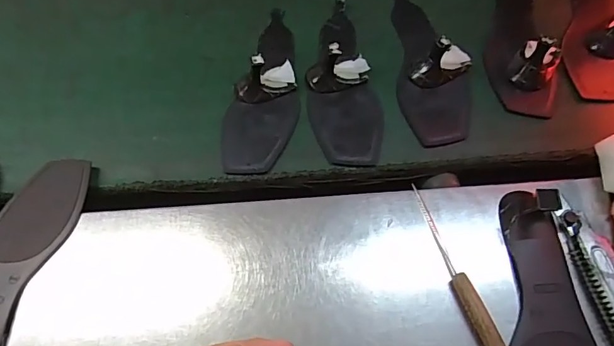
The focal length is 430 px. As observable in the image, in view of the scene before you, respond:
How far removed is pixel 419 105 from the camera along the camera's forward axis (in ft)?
1.724

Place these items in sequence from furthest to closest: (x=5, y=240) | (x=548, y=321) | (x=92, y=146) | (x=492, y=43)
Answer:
1. (x=492, y=43)
2. (x=92, y=146)
3. (x=5, y=240)
4. (x=548, y=321)

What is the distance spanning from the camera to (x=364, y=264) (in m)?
0.410

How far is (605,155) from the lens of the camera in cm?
43.6

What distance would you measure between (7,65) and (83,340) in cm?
41.8

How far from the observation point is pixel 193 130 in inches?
20.48

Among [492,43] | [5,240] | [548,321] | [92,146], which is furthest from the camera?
[492,43]

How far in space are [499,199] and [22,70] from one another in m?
0.622

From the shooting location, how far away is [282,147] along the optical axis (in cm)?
50.2

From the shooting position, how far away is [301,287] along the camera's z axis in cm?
40.1

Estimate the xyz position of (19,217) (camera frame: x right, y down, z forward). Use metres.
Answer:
(-0.297, 0.046, 0.445)

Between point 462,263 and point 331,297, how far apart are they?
0.128m

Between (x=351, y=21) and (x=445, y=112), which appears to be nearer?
(x=445, y=112)

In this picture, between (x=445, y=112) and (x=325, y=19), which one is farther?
(x=325, y=19)

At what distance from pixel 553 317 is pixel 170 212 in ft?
1.223

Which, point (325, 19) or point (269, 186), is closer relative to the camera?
point (269, 186)

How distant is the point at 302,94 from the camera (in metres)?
0.533

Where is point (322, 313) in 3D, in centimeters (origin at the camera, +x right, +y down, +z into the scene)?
(1.4, 12.7, 38.9)

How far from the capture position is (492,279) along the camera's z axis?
398 mm

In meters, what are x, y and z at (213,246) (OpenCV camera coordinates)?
(-0.093, 0.073, 0.425)

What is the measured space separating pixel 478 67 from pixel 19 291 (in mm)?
566

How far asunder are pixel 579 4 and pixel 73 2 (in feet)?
2.361

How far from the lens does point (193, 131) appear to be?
0.520 metres
